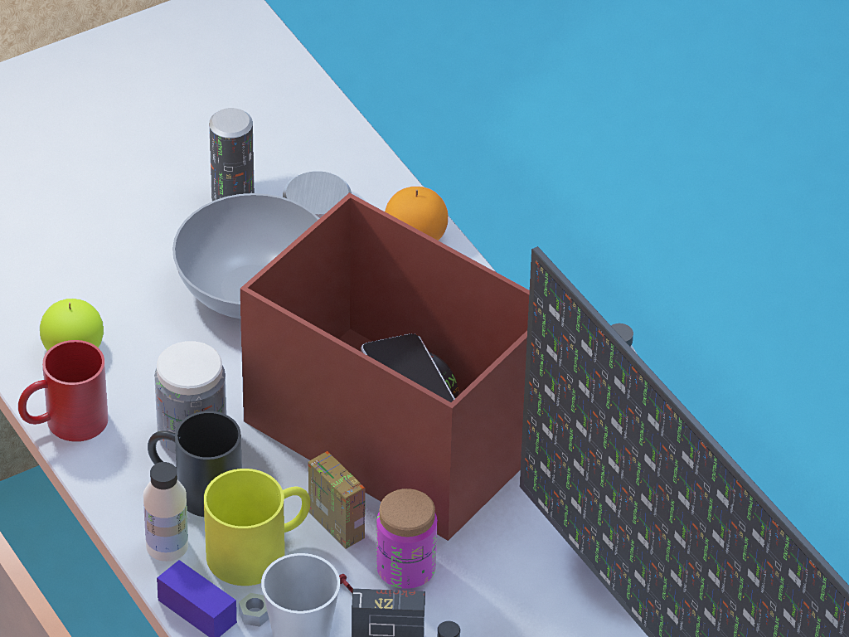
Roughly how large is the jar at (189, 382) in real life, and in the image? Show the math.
Actual size ≈ 8.7 cm
Edge pixels: (188, 341), (191, 414)
Size in the image = √((191 - 188)² + (414 - 341)²) = 73 px
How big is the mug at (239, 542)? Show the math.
Actual size ≈ 13.0 cm
Edge pixels: (223, 581), (268, 474)
Size in the image = √((268 - 223)² + (581 - 474)²) = 116 px
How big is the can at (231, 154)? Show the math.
Actual size ≈ 11.0 cm
Edge pixels: (230, 108), (233, 194)
Size in the image = √((233 - 230)² + (194 - 108)²) = 86 px
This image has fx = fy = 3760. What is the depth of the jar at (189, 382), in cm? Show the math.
Distance = focal length · actual size / size in the image = 3760 · 8.7 / 73 = 448.1 cm
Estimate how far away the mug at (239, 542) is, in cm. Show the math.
Distance = focal length · actual size / size in the image = 3760 · 13.0 / 116 = 421.4 cm
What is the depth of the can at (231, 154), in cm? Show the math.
Distance = focal length · actual size / size in the image = 3760 · 11.0 / 86 = 480.9 cm
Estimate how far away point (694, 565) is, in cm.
381.9
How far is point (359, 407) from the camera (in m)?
4.226
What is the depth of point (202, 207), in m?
4.546
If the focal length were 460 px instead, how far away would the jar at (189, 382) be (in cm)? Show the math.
Distance = focal length · actual size / size in the image = 460 · 8.7 / 73 = 54.8 cm
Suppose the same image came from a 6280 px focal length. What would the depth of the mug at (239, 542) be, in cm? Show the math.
Distance = focal length · actual size / size in the image = 6280 · 13.0 / 116 = 703.8 cm
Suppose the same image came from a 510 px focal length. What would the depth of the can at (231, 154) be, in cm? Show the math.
Distance = focal length · actual size / size in the image = 510 · 11.0 / 86 = 65.2 cm
